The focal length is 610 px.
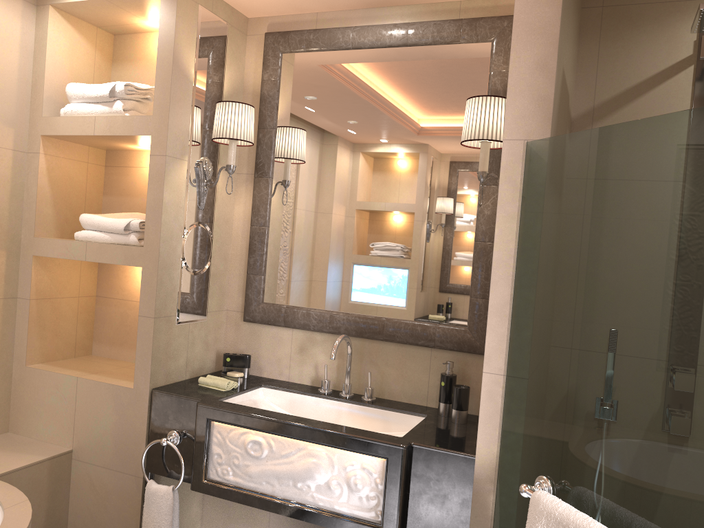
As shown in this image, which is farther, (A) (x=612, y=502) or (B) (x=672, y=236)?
(B) (x=672, y=236)

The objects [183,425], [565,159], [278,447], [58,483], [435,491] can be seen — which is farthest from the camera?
[565,159]

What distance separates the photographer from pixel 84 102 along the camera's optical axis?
261 centimetres

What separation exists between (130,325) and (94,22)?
1421 millimetres

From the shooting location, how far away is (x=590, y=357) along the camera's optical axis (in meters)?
3.53

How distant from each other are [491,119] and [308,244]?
3.26 ft

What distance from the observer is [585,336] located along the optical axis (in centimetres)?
357

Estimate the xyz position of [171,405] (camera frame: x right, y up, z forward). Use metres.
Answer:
(-0.70, -0.55, 2.37)

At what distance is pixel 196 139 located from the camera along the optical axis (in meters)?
2.54

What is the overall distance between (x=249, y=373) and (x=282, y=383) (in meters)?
0.21

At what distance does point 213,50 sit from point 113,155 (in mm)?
783

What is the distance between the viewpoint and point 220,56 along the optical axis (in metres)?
2.64

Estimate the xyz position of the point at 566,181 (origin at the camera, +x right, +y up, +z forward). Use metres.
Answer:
(1.35, 0.52, 3.85)

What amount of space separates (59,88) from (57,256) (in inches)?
29.8

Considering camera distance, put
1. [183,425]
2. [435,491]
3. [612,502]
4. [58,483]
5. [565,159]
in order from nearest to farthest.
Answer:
1. [435,491]
2. [183,425]
3. [58,483]
4. [612,502]
5. [565,159]

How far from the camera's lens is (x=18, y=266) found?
8.81 ft

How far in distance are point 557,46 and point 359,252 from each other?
1227 millimetres

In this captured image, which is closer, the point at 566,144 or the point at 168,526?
the point at 168,526

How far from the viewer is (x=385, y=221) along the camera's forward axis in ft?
8.34

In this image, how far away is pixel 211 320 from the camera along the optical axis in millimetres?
2756

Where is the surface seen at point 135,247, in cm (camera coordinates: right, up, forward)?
(-87, 6, 244)

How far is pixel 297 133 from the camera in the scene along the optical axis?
270cm

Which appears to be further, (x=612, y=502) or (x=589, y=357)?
(x=589, y=357)
